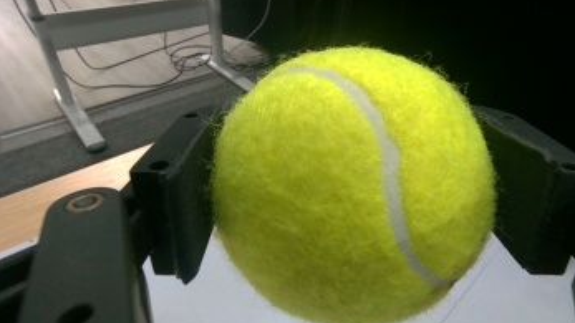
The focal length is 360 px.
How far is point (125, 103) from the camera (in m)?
1.727
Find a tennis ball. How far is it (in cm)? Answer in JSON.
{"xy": [353, 174], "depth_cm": 7.2}
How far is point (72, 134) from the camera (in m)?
1.496
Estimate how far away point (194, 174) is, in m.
0.085
